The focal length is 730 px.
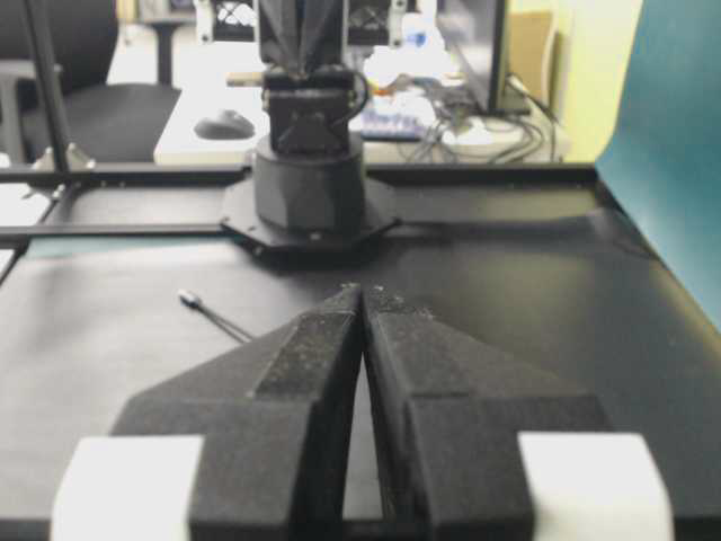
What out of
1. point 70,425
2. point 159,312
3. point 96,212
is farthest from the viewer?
point 96,212

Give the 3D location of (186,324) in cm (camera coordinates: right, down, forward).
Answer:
(-11.5, 2.9, 49.7)

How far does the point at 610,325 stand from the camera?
0.505 metres

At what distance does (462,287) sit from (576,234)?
0.141 meters

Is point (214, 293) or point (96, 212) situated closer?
point (214, 293)

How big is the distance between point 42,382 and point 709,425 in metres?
0.392

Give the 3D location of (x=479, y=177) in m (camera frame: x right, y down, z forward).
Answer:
(0.120, -0.101, 0.714)

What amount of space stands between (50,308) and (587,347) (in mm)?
368

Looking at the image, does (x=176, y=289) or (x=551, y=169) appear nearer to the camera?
(x=176, y=289)

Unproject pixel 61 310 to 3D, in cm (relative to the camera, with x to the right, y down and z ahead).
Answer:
(-20.5, 2.1, 51.0)

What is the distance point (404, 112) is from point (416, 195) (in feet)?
1.376

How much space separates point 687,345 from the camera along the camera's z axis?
48.4cm

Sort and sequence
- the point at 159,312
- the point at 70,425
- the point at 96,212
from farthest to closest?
1. the point at 96,212
2. the point at 159,312
3. the point at 70,425

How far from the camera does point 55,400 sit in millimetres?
429

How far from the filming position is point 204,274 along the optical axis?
0.554 m

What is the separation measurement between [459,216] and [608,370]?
0.230 meters

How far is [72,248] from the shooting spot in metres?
0.585

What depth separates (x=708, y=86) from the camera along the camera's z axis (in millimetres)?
519

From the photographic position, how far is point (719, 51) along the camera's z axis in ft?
1.655

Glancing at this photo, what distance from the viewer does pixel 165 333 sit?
48.7 cm

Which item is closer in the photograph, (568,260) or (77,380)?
(77,380)

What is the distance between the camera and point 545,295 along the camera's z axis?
0.535m

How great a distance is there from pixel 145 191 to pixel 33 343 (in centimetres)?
24.6
